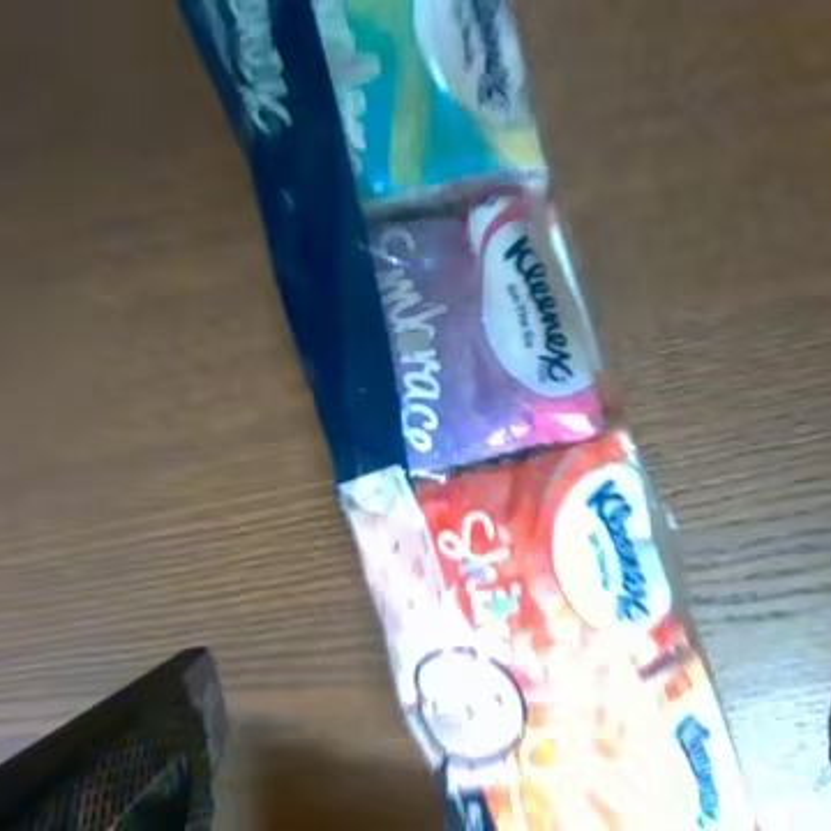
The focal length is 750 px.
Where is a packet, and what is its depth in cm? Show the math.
Location: (425, 58)
Edge pixels: (337, 103), (523, 65)
Apparent size = √((523 - 337)² + (103 - 65)²) = 190 px
True size ≈ 3.9 cm
Depth = focal length × true size / apparent size = 750 × 3.9 / 190 = 15.4 cm
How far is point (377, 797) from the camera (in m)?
0.23
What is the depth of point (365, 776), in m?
0.23
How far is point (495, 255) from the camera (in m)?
0.15
